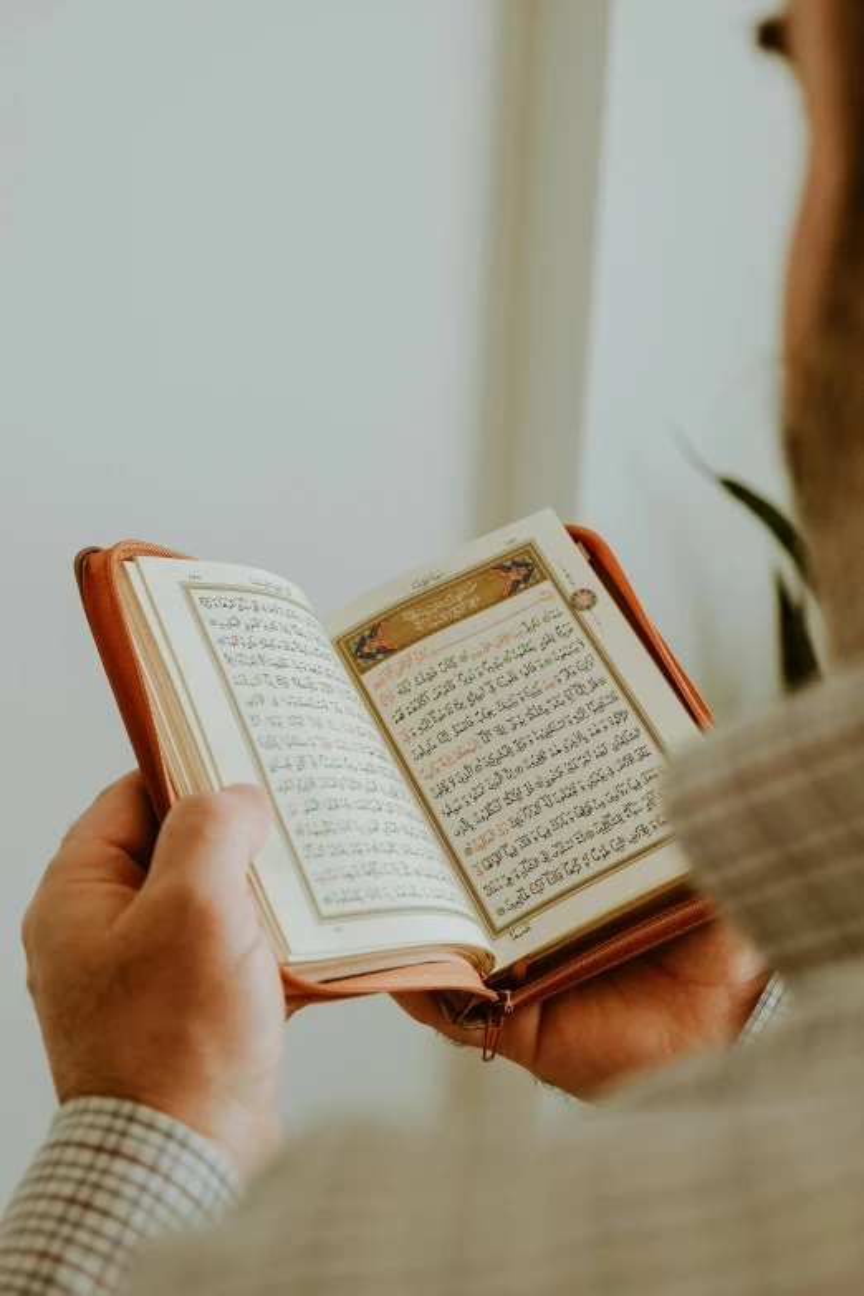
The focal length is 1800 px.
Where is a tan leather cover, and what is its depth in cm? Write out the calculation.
Location: (422, 974)
Edges: (85, 611), (656, 944)
Size in pixels = √((656 − 85)² + (944 − 611)²) = 661 px
Real size ≈ 18.9 cm
Distance = focal length × real size ÷ size in pixels = 1800 × 18.9 ÷ 661 = 51.5 cm
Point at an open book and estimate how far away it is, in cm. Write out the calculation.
Location: (426, 750)
Edges: (93, 626), (684, 859)
Size in pixels = √((684 − 93)² + (859 − 626)²) = 635 px
Real size ≈ 20.1 cm
Distance = focal length × real size ÷ size in pixels = 1800 × 20.1 ÷ 635 = 57.0 cm
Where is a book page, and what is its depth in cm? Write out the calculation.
Location: (525, 730)
Edges: (452, 555), (601, 916)
Size in pixels = √((601 − 452)² + (916 − 555)²) = 391 px
Real size ≈ 12.9 cm
Distance = focal length × real size ÷ size in pixels = 1800 × 12.9 ÷ 391 = 59.4 cm
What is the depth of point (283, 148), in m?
0.800
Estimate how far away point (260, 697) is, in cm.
51.2
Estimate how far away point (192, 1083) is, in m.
0.437
